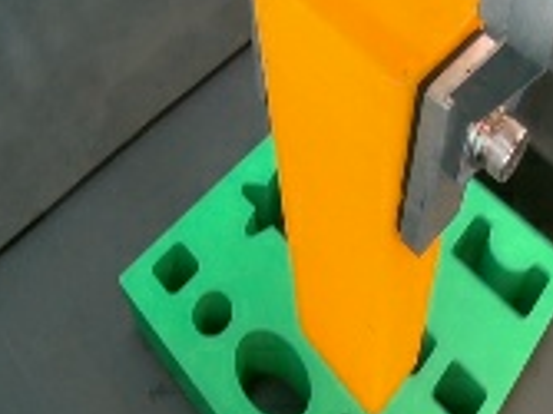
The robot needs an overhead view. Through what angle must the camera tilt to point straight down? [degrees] 41°
